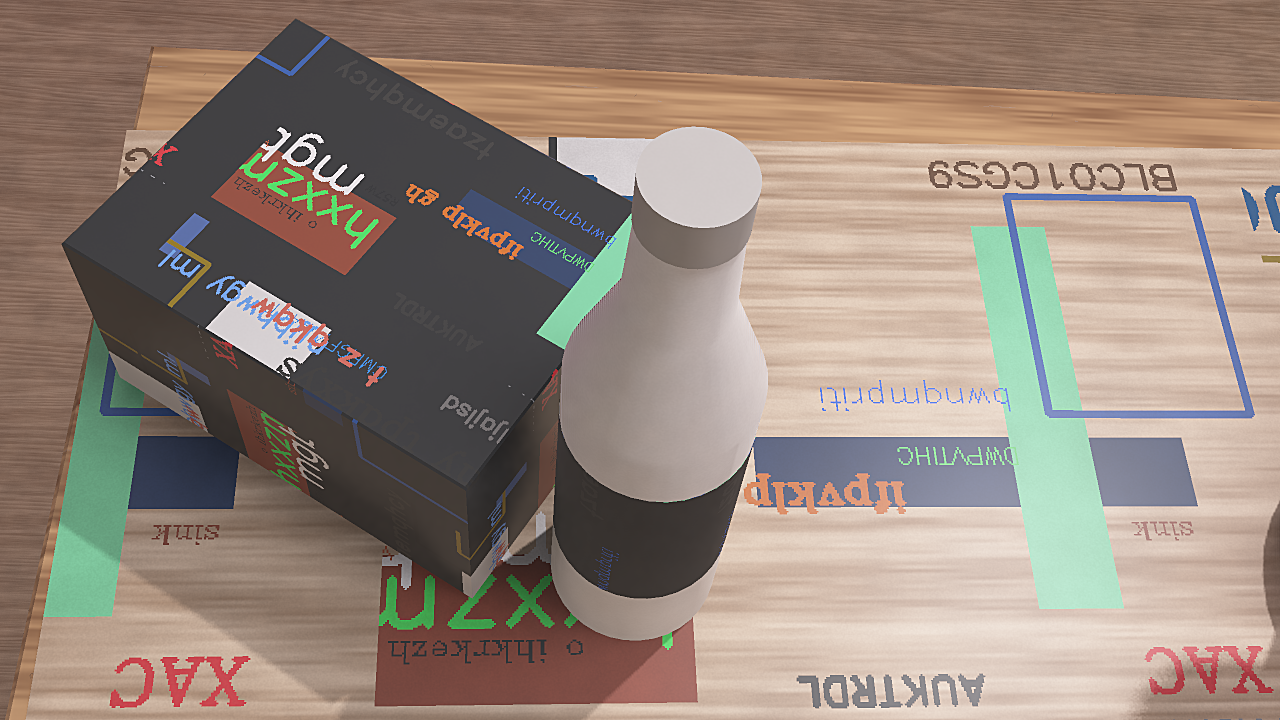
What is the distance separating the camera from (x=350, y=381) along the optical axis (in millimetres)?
486

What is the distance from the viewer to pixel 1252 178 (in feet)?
2.208

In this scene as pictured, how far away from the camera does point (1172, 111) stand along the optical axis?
2.264 feet

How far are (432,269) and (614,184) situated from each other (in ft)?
0.508

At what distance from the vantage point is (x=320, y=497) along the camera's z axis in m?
0.555

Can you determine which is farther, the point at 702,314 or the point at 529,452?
the point at 529,452

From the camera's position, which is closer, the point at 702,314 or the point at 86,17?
the point at 702,314

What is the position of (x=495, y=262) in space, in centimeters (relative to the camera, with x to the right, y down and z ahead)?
(-4.9, -3.3, 51.3)

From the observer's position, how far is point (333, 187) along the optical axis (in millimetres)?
524

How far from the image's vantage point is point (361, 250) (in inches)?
20.14

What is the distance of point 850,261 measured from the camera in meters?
0.634

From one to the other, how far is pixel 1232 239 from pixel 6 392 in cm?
119.4

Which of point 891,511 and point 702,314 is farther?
point 891,511

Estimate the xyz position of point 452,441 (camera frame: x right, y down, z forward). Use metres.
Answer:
(-0.059, 0.026, 0.477)

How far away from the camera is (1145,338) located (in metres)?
0.625

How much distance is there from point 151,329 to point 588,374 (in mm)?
182

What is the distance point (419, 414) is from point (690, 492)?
9.5 cm
